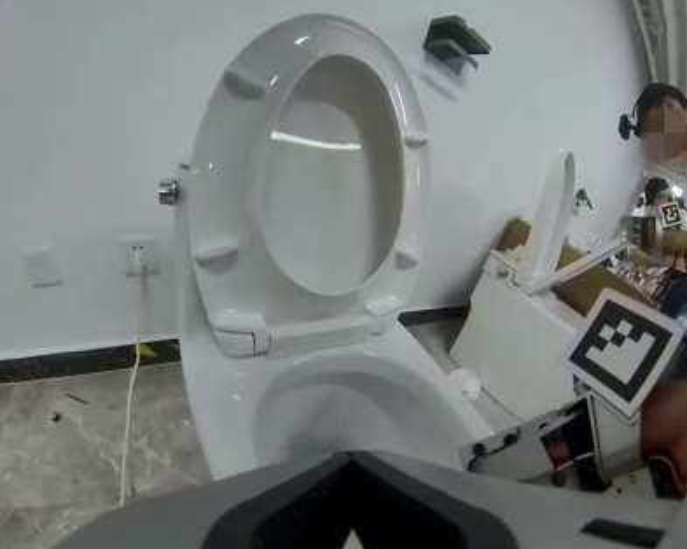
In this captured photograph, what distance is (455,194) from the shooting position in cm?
95.9

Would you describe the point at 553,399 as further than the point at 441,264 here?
No

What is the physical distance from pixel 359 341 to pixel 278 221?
21.8 cm

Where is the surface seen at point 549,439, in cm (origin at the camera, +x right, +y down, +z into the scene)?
(14.9, 11.1, 13.5)

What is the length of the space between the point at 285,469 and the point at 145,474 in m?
0.634

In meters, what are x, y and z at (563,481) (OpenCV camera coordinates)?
(0.164, 0.142, 0.120)

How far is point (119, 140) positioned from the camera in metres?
0.421

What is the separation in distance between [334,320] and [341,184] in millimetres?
202

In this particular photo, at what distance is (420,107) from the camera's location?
376 mm

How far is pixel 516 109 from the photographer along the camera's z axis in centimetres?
88.2

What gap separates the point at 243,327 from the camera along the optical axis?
30.2 centimetres

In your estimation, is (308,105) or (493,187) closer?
(308,105)

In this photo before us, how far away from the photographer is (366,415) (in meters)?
0.433

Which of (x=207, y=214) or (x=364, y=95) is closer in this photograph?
(x=207, y=214)

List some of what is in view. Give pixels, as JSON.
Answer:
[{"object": "white wall", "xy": [25, 111]}]

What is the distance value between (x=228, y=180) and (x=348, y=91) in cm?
21.0

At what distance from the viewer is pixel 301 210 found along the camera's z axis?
1.205 ft

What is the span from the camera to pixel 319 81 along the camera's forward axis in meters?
0.306
